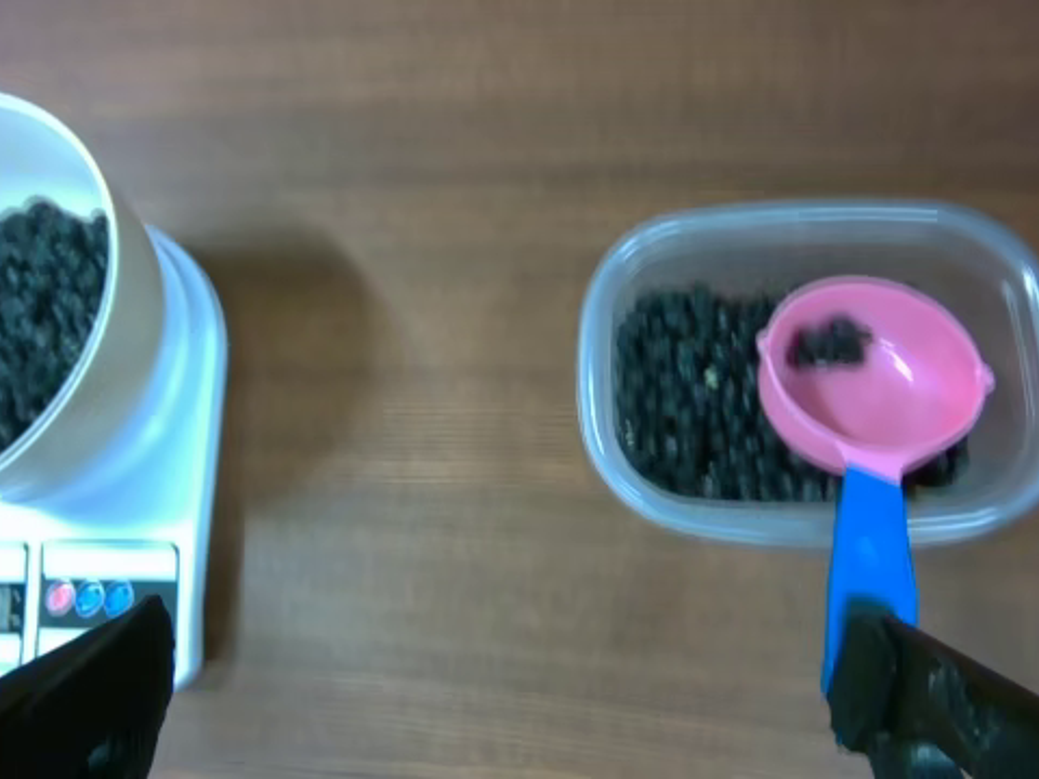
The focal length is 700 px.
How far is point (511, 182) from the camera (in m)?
0.35
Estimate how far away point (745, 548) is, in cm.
29.9
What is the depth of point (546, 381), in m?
0.33
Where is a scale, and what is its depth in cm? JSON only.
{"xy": [9, 574], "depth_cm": 31.1}
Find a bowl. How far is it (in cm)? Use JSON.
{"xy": [750, 249], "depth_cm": 26.8}
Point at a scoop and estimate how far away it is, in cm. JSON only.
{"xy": [875, 414], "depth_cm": 27.6}
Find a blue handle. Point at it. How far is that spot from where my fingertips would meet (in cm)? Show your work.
Where the fingertips would meet: pixel (512, 646), depth ≈ 9.5 cm
Blue handle: pixel (871, 559), depth ≈ 21.2 cm
Ahead = object depth - fingertip depth = 21.2 - 9.5 = 11.7 cm
Right of the fingertips ≈ 10.8 cm
Down from the fingertips ≈ 1.7 cm
Distance = sqrt(ahead^2 + right^2 + down^2) = sqrt(11.7^2 + 10.8^2 + 1.7^2) = 16.0 cm
